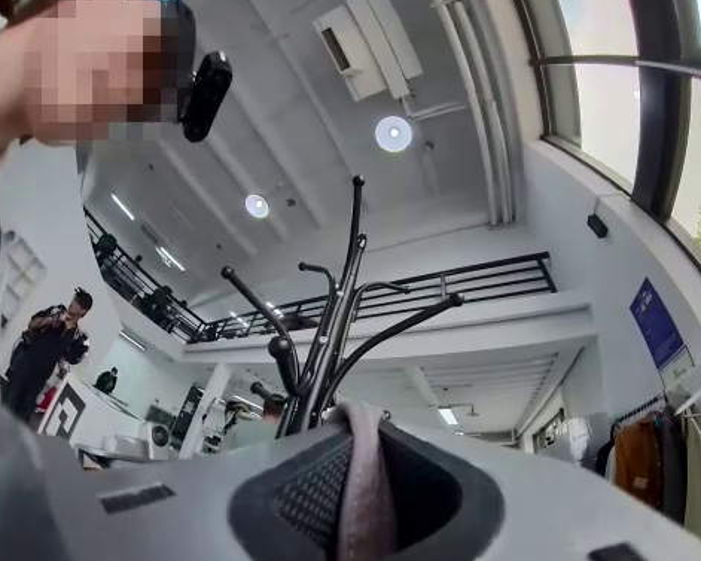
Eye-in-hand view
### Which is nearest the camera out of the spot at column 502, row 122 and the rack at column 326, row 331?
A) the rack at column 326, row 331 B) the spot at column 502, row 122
A)

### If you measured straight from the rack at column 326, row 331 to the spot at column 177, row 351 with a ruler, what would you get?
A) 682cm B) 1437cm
A)

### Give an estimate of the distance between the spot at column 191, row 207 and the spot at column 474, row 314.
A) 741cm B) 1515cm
A)

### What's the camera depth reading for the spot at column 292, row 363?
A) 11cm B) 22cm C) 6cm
B)

